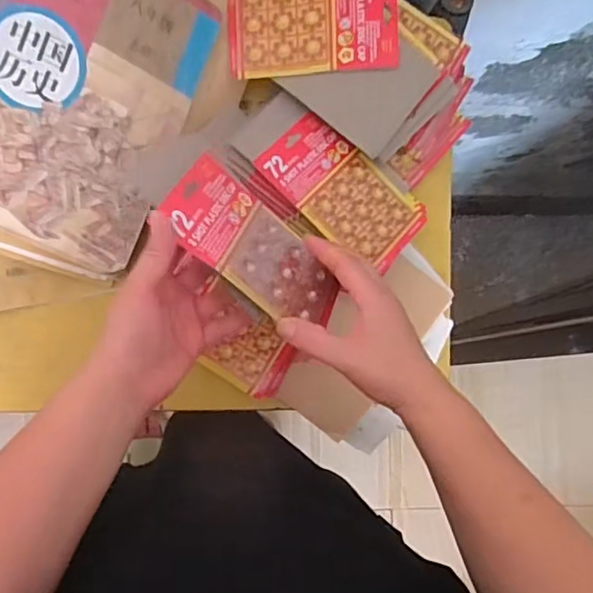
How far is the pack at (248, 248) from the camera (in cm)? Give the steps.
Opposite edges: (184, 172), (329, 317)
Physical size ~ 15.4 cm
Size in the image = sqrt((329 - 184)**2 + (317 - 172)**2) = 205 px
Focal length ~ 580 px
Distance from the camera = focal length * physical size / size in the image = 580 * 15.4 / 205 = 43.6 cm
